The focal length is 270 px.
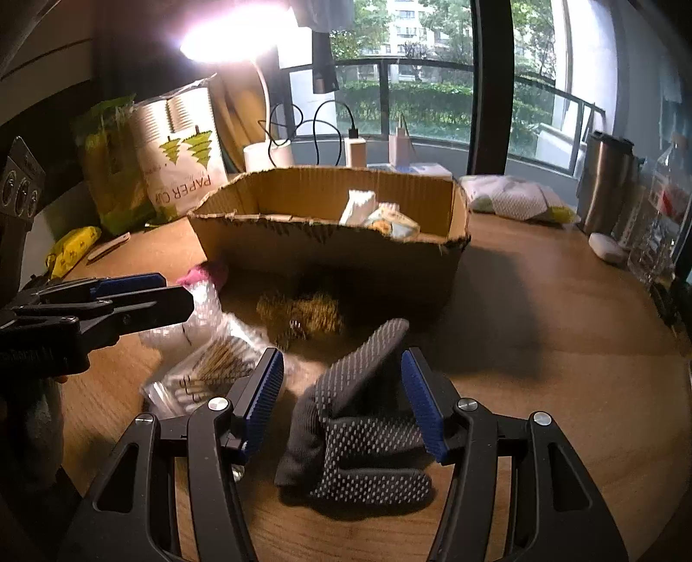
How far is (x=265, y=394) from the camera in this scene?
0.296 feet

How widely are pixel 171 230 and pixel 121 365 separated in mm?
254

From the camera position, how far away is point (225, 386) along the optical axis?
0.420 ft

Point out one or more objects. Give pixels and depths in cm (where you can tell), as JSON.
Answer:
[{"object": "grey dotted glove", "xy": [359, 428], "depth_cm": 12.1}, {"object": "yellow packet", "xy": [74, 251]}, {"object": "box", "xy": [329, 242], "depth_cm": 19.2}]

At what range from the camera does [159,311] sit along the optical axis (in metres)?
0.105

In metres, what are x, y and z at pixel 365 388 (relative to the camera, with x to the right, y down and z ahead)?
(0.013, 0.057, 0.135)

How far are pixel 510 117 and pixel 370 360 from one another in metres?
0.518

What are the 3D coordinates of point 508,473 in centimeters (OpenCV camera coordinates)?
(9.8, 11.3, 10.3)

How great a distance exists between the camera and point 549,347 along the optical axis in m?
0.163

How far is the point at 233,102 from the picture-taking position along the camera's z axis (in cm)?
40.1

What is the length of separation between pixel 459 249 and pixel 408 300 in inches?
2.54

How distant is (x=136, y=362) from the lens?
17.7 centimetres

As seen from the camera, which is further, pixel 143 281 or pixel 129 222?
pixel 129 222

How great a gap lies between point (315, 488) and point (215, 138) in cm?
46.8

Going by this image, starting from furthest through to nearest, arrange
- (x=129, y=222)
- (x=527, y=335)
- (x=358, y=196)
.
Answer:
(x=129, y=222)
(x=358, y=196)
(x=527, y=335)

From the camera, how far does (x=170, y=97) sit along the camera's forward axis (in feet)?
0.900

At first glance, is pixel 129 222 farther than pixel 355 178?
Yes

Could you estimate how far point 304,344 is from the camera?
0.192 metres
